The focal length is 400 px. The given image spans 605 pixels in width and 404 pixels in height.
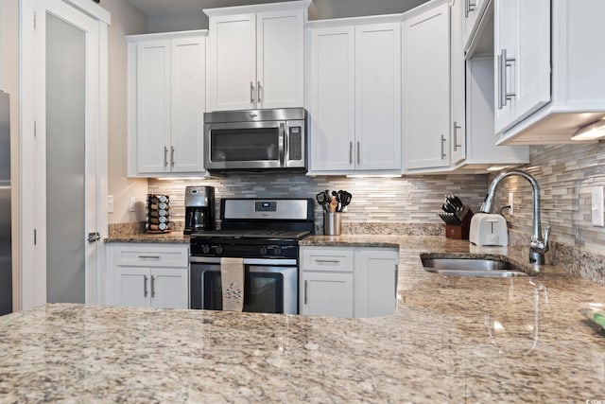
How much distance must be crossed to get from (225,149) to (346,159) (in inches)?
36.7

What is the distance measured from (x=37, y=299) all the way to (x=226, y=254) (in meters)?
1.17

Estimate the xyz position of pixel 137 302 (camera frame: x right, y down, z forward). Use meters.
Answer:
(-1.23, 0.75, 3.01)

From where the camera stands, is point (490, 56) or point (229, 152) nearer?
point (490, 56)

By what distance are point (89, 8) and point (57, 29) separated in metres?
0.35

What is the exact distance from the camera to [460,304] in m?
1.04

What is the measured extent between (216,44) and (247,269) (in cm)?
176

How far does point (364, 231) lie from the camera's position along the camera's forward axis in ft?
10.7

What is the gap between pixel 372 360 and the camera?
0.62 m

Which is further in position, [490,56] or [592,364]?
[490,56]

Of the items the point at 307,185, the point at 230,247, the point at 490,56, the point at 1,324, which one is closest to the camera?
the point at 1,324

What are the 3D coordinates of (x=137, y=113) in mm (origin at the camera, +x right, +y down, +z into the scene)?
(-1378, -742, 3365)

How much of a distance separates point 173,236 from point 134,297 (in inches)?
20.9

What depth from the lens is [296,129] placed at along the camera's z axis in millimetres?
2980

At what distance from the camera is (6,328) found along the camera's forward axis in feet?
2.69

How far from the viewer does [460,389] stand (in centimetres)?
53

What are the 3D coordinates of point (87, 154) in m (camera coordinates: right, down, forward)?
(-1.56, -0.34, 2.92)

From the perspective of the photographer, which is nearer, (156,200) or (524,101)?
(524,101)

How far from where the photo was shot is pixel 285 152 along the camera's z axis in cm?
299

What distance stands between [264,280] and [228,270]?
0.26 meters

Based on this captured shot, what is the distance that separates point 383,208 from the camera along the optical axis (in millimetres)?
3271

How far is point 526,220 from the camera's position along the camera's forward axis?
6.98ft

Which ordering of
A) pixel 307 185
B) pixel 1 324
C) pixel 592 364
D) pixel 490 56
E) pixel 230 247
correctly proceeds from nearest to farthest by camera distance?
pixel 592 364
pixel 1 324
pixel 490 56
pixel 230 247
pixel 307 185
